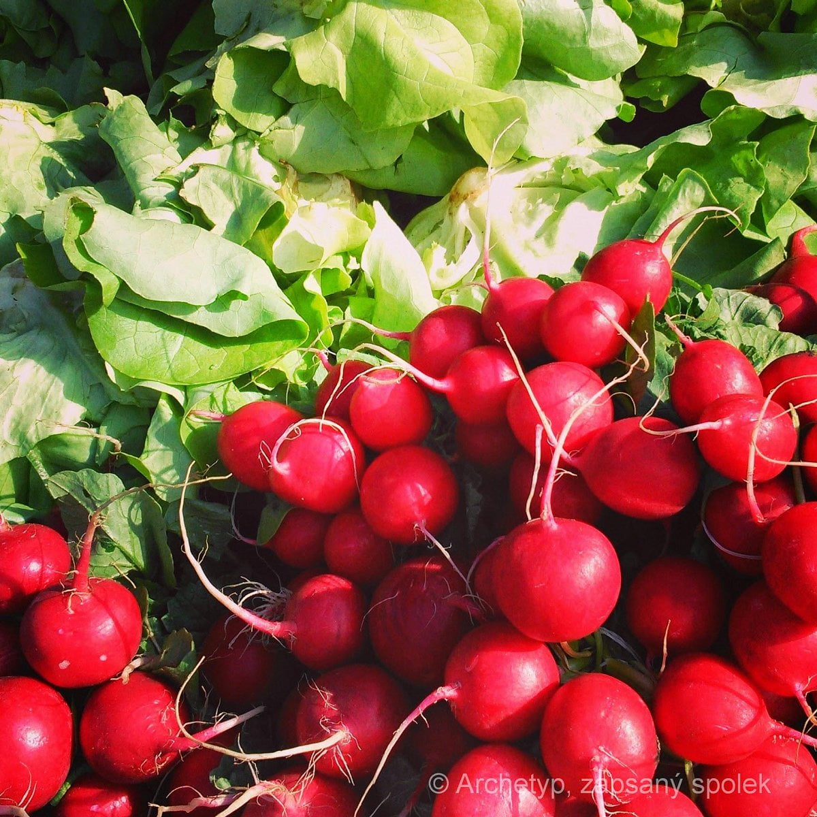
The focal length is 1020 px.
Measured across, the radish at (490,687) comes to 0.031m.
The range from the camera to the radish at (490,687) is 0.273m.
